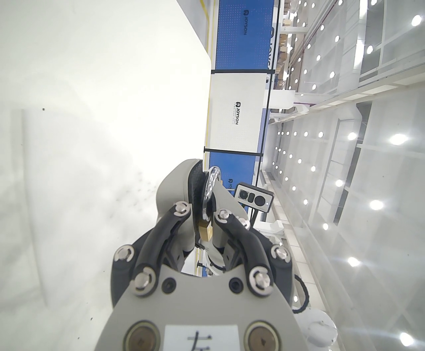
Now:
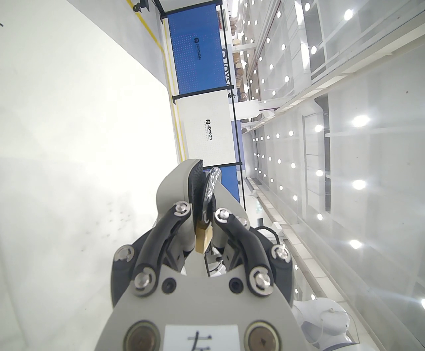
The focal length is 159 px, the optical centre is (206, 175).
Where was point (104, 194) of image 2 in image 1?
[134, 165]
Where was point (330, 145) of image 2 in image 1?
[359, 157]
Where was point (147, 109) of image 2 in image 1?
[188, 81]
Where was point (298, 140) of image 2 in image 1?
[327, 143]
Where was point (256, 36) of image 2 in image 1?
[309, 20]
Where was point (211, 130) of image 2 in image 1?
[239, 114]
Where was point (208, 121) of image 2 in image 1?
[238, 103]
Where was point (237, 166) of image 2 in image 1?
[257, 157]
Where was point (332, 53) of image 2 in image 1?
[389, 58]
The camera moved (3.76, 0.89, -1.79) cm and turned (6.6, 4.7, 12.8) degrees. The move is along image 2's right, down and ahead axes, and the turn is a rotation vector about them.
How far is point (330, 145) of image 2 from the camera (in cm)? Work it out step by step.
Match in image 1: (359, 157)
Lens distortion: too large to triangulate
Depth ≈ 753.1 cm
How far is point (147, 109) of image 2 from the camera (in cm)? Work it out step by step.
Match in image 1: (188, 81)
Lens distortion: small
Corrected for the turn = (188, 81) rotated by (-6.6, -4.7, -12.8) degrees = (158, 110)
Shift in x = 158 - 147 = 11 px
Pixels from centre = 158 - 206 = -48 px
Depth = (focal length × move right - pixels from centre × move ahead) / shift = (159 × 3.76 - (-48) × (-1.79)) / 11 = (597.84 - 85.92) / 11 = 511.92 / 11 = 46.5 cm
